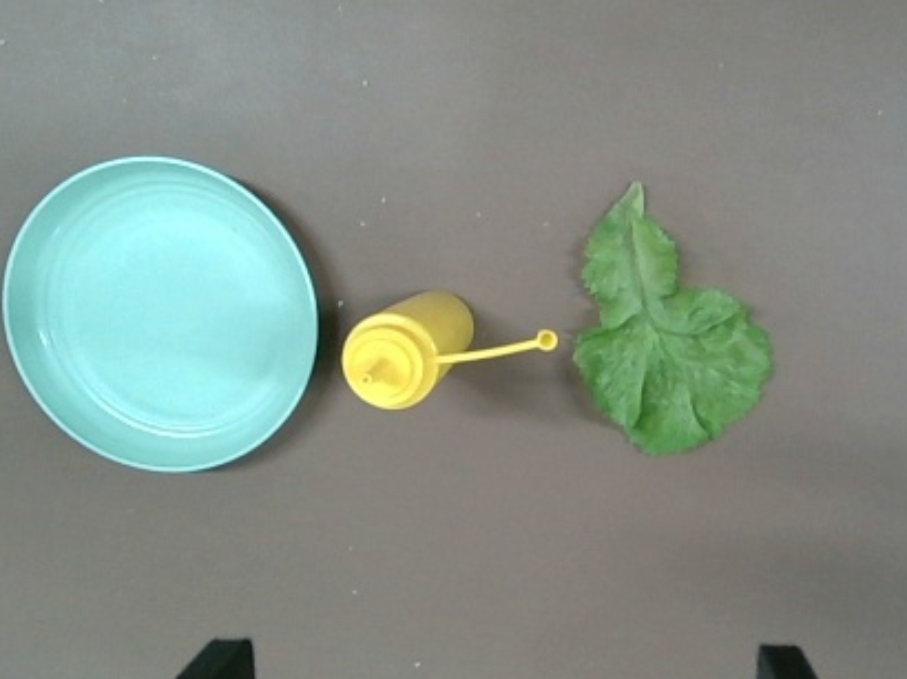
Prompt: Which side of the image centre has room free of the mint-green plate at [158, 293], right or left?
Response: Right.

Prompt: If the mint-green plate at [158, 293] gets towed away from the middle of the image, which side goes last, right or left?
Response: Right.

